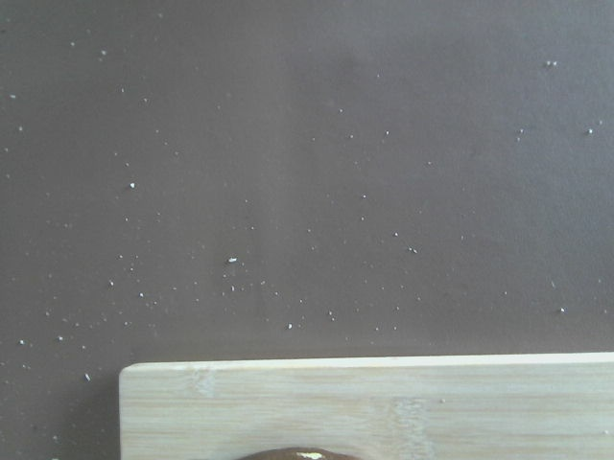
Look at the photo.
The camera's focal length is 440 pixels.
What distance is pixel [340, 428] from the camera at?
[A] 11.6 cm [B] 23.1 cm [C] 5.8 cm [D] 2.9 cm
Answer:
[B]
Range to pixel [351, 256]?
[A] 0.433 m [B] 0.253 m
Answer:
[B]
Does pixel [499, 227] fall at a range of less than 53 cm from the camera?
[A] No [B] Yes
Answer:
[B]
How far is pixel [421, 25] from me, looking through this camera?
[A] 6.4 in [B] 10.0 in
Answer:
[B]
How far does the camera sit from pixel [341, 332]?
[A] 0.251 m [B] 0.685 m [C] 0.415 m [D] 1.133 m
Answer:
[A]
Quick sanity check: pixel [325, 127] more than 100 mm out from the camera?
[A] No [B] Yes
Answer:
[B]
